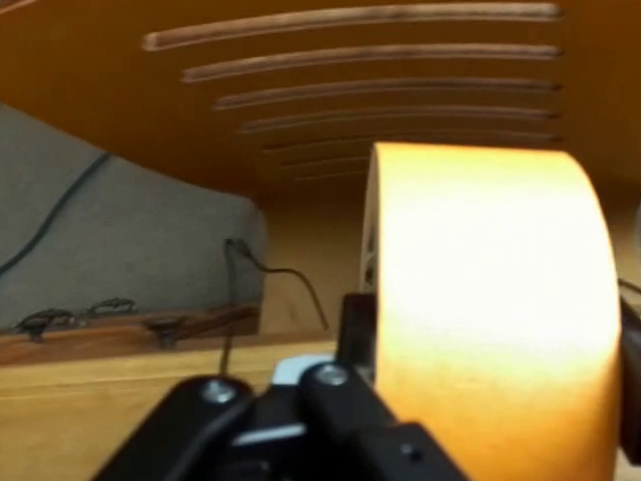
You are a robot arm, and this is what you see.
Report the depth value at the yellow-orange tape roll near [497, 315].
=> ~143 millimetres
How far does the camera sit from point [229, 390]?
=> ~117 millimetres
point [510, 344] vs point [214, 241], which is further away
=> point [214, 241]
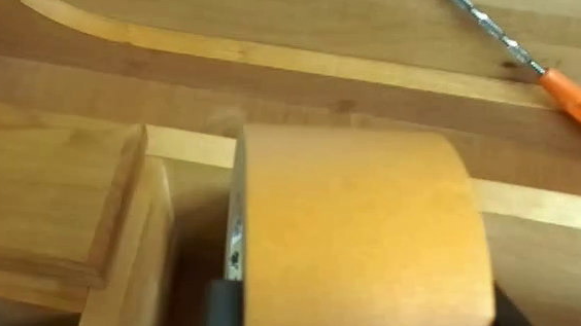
Report the depth value at point [457, 229].
=> ~158 millimetres
How far does the camera sit from point [463, 120]?
=> ~554 millimetres
point [326, 143] vs point [55, 132], which is further away
=> point [55, 132]
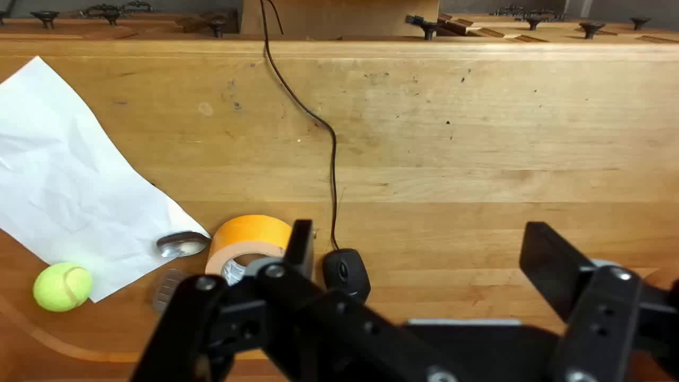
Report the depth value at point [536, 54].
=> ~424 millimetres
How far does the camera sit from the tape roll near [249, 232]?
=> ~463 millimetres
point [600, 94] vs point [249, 25], which is further away
=> point [249, 25]
